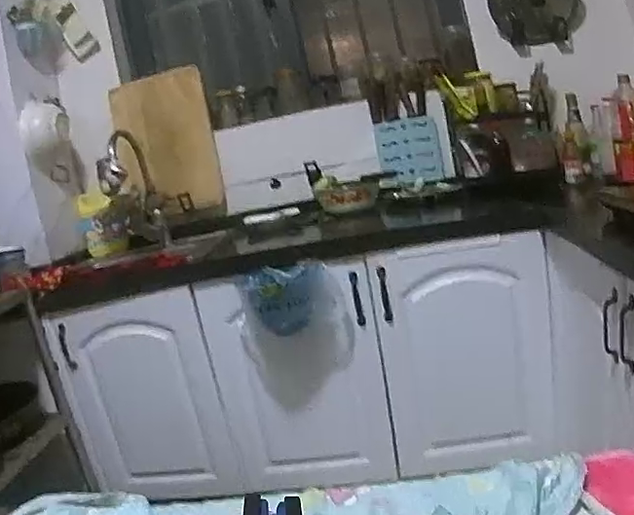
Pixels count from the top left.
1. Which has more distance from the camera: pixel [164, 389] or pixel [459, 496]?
Pixel [164, 389]
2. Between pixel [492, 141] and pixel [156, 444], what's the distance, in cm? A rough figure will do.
127cm
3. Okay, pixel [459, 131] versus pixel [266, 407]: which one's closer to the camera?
Pixel [266, 407]
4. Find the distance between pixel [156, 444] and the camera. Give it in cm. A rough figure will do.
147cm
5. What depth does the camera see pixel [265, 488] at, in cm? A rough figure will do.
149cm
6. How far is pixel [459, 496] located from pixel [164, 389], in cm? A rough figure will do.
102cm
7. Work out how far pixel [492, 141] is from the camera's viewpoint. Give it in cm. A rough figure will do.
168cm
